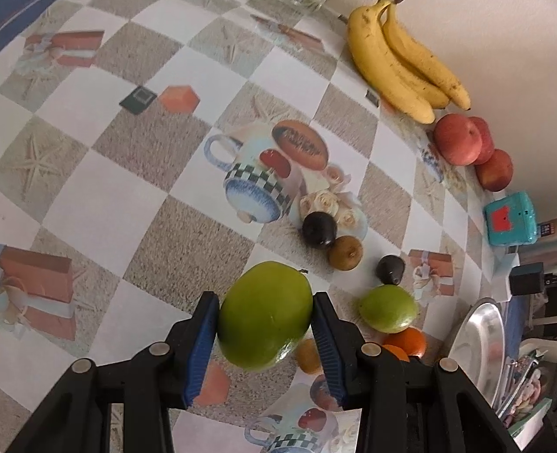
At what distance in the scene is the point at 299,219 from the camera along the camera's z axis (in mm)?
199

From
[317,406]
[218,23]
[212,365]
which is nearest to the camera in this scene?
[212,365]

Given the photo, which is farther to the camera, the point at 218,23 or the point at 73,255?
the point at 218,23

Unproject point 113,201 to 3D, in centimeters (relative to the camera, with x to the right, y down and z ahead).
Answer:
(-10.2, -1.6, 14.5)

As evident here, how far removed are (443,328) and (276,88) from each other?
30.9cm

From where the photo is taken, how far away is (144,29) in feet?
0.562

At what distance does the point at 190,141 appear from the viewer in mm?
175

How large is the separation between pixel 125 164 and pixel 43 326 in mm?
119

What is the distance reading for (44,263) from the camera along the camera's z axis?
0.383 ft

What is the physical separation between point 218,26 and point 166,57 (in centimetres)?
6.9

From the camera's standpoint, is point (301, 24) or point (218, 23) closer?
point (218, 23)

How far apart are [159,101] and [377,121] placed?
217mm

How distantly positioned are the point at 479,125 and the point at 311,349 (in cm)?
41.5

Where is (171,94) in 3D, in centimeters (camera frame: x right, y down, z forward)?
(-8.0, -10.1, 17.5)

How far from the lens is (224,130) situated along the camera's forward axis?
0.188 meters

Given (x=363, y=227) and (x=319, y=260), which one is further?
(x=363, y=227)

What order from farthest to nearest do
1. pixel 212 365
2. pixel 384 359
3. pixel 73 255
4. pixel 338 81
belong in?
pixel 338 81
pixel 212 365
pixel 73 255
pixel 384 359

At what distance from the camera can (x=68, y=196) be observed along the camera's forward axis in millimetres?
132

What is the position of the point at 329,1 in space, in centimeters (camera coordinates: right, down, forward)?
(8.5, -34.4, 30.1)

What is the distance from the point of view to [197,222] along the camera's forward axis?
16.7 cm

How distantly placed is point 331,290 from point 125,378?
0.160 metres

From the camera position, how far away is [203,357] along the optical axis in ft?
0.271

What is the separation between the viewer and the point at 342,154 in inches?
9.04
